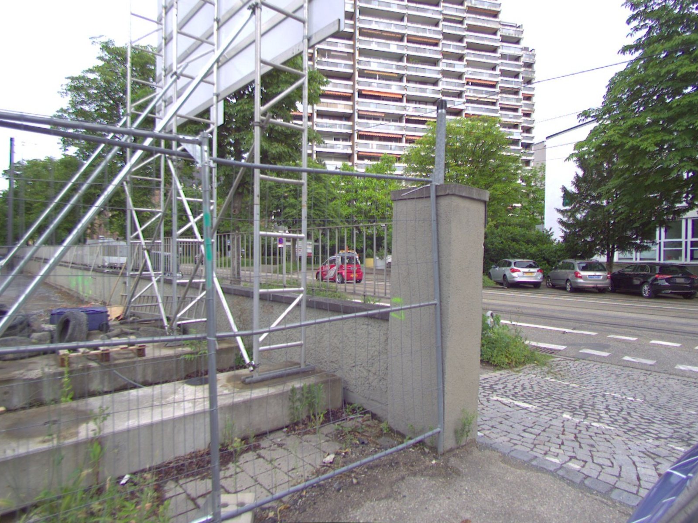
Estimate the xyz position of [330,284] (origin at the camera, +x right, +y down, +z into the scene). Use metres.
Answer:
(-0.21, 0.24, 4.57)

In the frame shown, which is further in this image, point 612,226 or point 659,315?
point 612,226

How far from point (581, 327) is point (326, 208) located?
30.7 m

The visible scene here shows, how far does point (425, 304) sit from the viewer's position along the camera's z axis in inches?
545

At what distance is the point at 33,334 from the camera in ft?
15.2

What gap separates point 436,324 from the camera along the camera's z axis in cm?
941

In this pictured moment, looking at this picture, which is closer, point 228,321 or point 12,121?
point 12,121

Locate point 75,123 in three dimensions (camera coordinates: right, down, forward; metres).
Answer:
(-1.19, -0.58, 1.84)

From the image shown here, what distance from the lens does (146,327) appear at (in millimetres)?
6183

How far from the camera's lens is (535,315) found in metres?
11.8

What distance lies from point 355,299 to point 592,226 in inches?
956

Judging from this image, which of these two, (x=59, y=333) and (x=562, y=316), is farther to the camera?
(x=562, y=316)

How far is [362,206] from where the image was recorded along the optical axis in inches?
1883

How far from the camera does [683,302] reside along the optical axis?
54.2 ft

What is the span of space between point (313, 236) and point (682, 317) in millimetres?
11466

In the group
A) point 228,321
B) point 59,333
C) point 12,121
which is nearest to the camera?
point 12,121

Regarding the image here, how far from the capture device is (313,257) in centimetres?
479

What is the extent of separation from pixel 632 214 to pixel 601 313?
16263 millimetres

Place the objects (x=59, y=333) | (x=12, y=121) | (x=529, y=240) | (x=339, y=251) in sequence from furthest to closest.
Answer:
(x=529, y=240), (x=59, y=333), (x=339, y=251), (x=12, y=121)

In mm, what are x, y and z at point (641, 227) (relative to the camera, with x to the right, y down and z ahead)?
(15406, -1737, 23405)

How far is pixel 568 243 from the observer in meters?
25.9

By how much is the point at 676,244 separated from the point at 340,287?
34.9 metres

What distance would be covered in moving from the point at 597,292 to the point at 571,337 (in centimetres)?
1271
